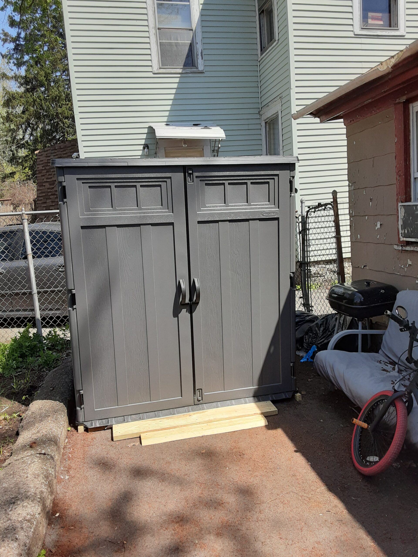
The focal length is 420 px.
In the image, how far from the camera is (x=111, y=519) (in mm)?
2498

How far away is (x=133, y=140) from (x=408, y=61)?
23.9 feet

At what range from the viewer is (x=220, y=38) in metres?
9.73

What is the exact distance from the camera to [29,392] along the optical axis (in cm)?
431

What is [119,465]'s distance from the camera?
3.05 m

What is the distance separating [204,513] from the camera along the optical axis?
2.51 m

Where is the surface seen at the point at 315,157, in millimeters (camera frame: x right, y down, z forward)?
(2259, -2563, 8836)

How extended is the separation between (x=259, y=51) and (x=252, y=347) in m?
8.64

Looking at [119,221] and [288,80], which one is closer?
[119,221]

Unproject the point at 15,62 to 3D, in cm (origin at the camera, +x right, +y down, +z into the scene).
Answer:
(-1033, -1153, 2227)

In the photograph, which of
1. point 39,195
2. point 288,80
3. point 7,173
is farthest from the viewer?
point 7,173

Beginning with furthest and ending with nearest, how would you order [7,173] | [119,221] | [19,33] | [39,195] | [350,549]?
[7,173], [19,33], [39,195], [119,221], [350,549]

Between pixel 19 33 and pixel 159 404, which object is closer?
pixel 159 404

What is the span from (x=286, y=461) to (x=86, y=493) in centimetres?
140

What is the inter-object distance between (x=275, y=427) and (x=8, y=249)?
486 cm

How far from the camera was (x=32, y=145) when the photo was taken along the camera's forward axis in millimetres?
22641

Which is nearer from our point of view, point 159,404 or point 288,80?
point 159,404

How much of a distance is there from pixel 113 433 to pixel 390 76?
12.3ft

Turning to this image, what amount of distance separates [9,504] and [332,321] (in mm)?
3869

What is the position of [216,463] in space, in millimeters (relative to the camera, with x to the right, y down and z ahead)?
(53, 1343, 3027)

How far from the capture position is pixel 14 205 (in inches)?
841

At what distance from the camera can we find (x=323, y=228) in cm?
907

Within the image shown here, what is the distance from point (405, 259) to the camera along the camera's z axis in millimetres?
3992
